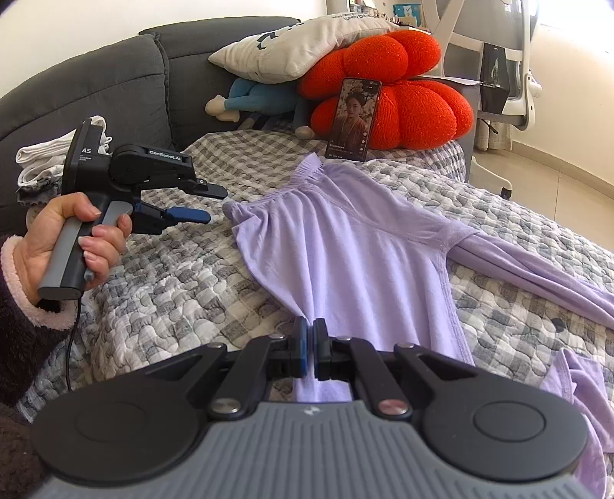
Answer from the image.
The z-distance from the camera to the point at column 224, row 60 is 24.7 inches.
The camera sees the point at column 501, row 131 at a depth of 59.0 inches.
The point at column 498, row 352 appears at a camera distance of 6.5 inches.
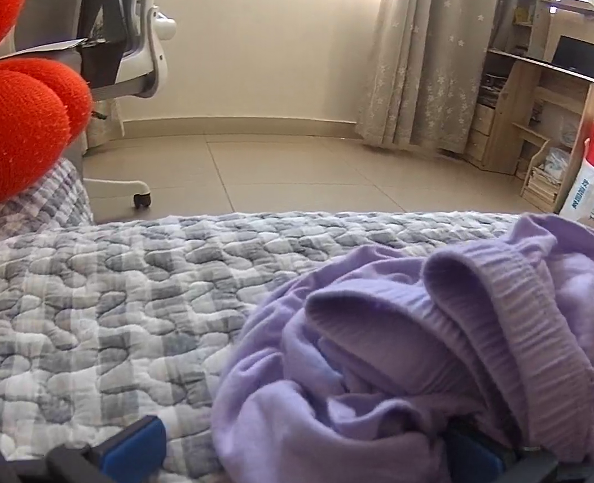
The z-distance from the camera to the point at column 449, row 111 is 85.9 inches.
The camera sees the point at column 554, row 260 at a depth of 4.8 inches.
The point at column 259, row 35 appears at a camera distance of 77.9 inches.
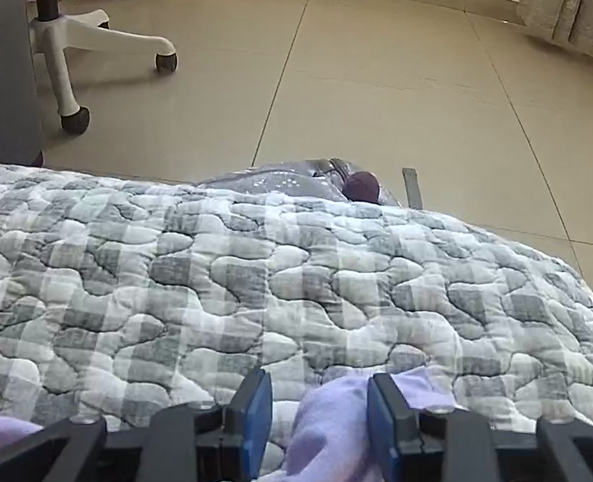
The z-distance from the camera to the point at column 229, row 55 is 52.9 inches.
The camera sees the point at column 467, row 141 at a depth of 45.2 inches.
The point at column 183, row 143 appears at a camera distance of 40.4 inches.
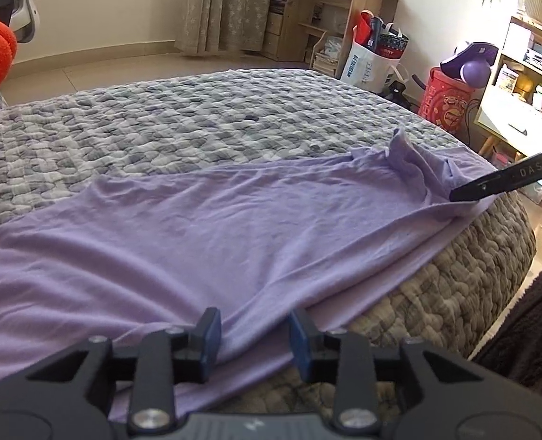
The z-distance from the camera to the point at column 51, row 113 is 13.6 inches.
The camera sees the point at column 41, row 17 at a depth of 60.3 inches.
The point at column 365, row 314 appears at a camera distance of 7.4 inches.
